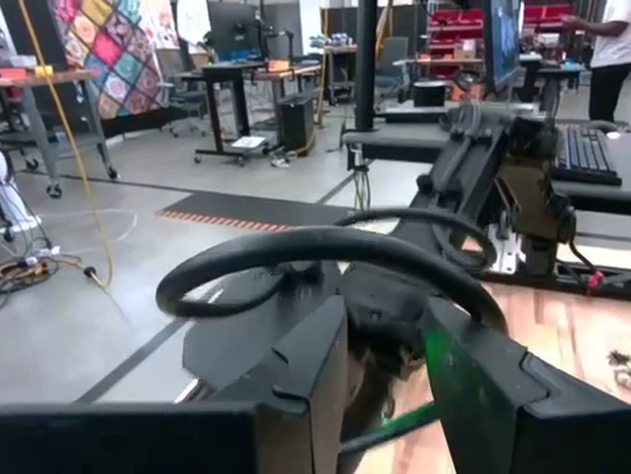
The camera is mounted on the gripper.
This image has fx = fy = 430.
distance camera the surface at x=235, y=132
Answer in feet.
~16.4 feet
farther from camera: the surface at x=437, y=116 or the surface at x=398, y=179?
the surface at x=398, y=179
Say which is more distant from the camera: the surface at x=158, y=210 or the surface at x=487, y=424.
the surface at x=158, y=210
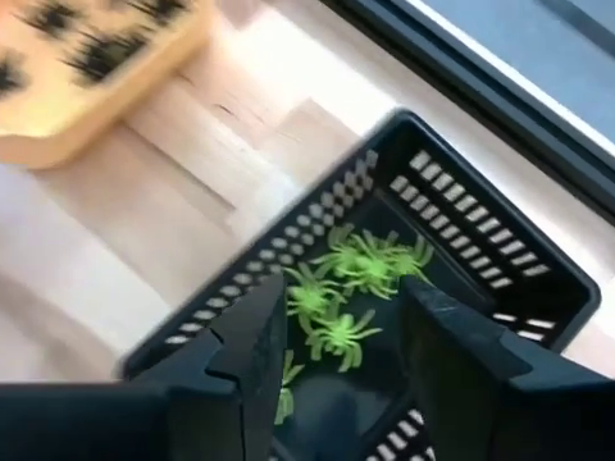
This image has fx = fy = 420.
distance camera the surface at x=329, y=425
Answer in feet.
~0.6 feet
farther from camera: the surface at x=308, y=421 or the surface at x=273, y=76?
the surface at x=273, y=76
Say which is more distant from the camera: the surface at x=22, y=178 or the surface at x=519, y=234.
the surface at x=22, y=178
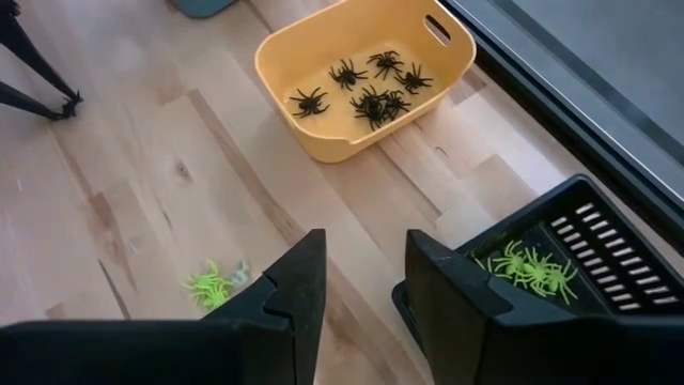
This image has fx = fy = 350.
distance camera the surface at x=181, y=91
Answer in feet.
~1.0 feet
farther from camera: the surface at x=273, y=144 or the surface at x=662, y=266?
the surface at x=273, y=144
Say which is more distant from the camera: the surface at x=585, y=213 or the surface at x=83, y=89.
the surface at x=83, y=89
